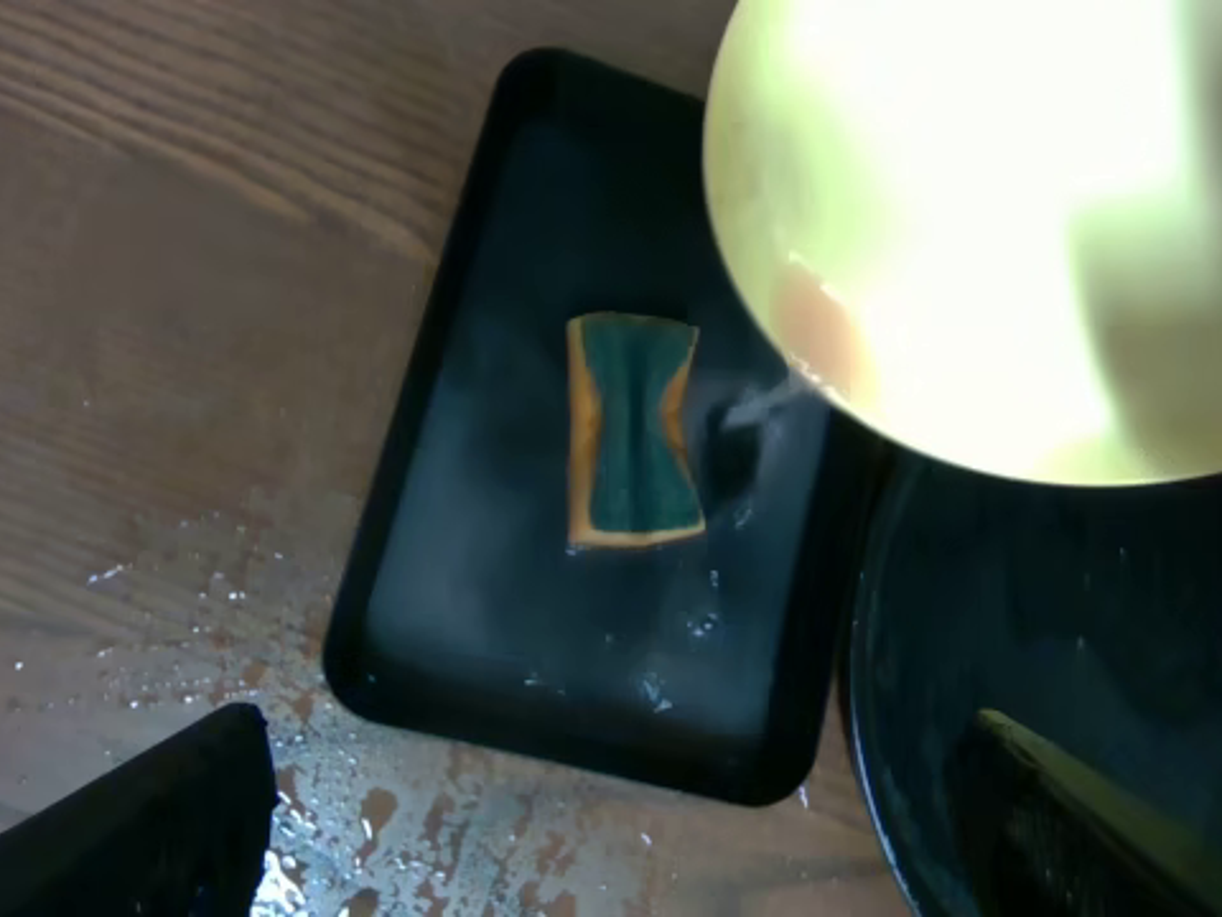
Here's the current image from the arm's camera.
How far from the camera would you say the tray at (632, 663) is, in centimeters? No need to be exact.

34 cm

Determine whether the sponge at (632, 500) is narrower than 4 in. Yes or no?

yes

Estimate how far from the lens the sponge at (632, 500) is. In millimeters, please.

321 mm

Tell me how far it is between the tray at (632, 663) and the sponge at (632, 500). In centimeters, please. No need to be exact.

7 cm

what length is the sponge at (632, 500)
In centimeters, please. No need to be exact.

9 cm

